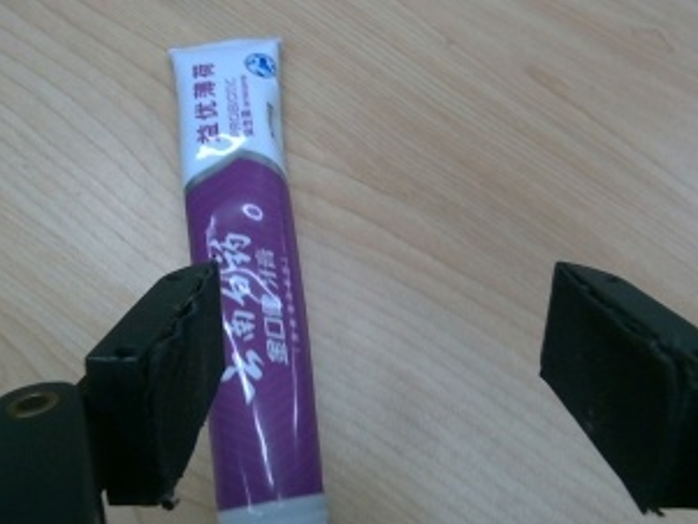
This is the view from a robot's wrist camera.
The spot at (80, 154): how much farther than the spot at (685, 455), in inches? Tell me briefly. Around 4.7 in deeper.
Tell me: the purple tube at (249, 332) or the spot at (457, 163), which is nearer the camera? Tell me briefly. The purple tube at (249, 332) is nearer the lens.
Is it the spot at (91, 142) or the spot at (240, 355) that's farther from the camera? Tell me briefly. I think the spot at (91, 142).
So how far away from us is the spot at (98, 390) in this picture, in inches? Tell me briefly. 2.6 in or so.
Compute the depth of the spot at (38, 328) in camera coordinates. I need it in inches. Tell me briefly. Looks like 6.3 in.
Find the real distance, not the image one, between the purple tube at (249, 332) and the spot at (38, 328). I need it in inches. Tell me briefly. Straight line: 2.9 in.
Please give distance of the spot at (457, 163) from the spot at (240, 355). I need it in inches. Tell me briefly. Straight line: 4.5 in.
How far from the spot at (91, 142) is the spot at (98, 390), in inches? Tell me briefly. 6.0 in
